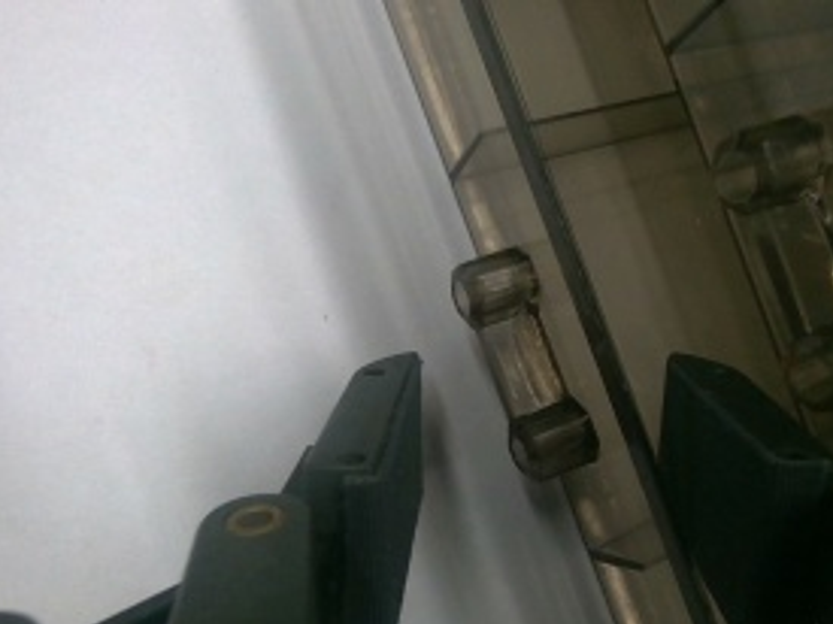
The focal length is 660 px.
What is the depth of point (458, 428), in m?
0.12
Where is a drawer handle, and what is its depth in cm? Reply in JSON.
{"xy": [525, 365], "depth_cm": 9.7}
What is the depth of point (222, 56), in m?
0.11
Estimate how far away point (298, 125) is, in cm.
11.4
